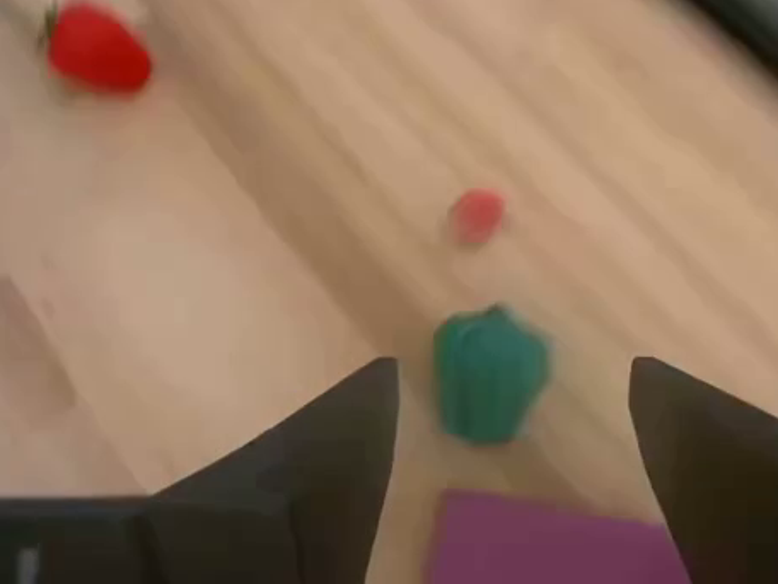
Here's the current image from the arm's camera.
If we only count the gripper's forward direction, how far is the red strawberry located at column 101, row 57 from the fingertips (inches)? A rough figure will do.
8

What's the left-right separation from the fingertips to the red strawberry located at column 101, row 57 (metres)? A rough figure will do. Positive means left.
0.19

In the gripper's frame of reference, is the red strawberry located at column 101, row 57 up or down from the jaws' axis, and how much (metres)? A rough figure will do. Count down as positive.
-0.06

